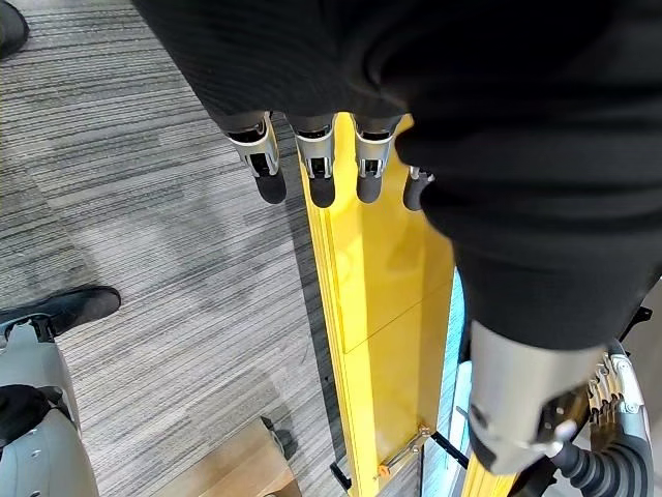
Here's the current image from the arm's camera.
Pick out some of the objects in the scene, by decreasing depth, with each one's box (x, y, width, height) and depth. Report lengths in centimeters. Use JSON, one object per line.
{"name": "yellow panel", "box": [302, 114, 151, 383], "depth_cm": 79.9}
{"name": "black shoe", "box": [0, 286, 121, 51], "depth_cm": 56.5}
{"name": "black shoe", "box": [0, 1, 29, 58], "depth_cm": 42.6}

